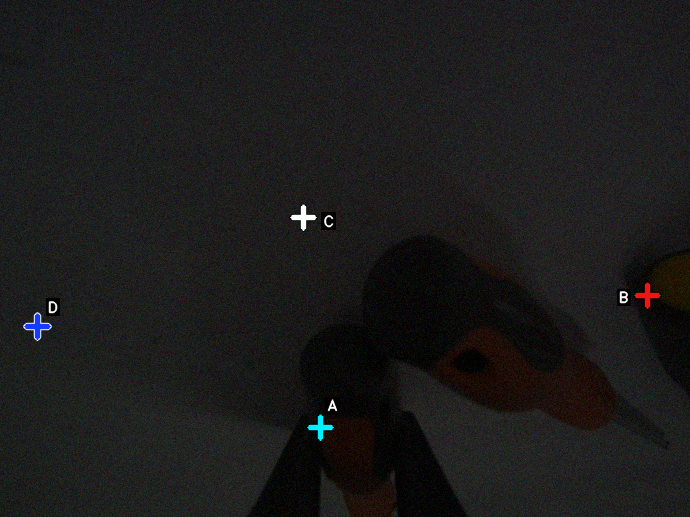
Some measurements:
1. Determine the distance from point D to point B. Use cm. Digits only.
16.5
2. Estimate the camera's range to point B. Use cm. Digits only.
8.7
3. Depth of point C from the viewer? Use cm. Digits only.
6.8
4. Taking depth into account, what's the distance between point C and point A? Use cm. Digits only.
4.6
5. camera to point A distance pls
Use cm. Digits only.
6.8
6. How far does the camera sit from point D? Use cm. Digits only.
6.8
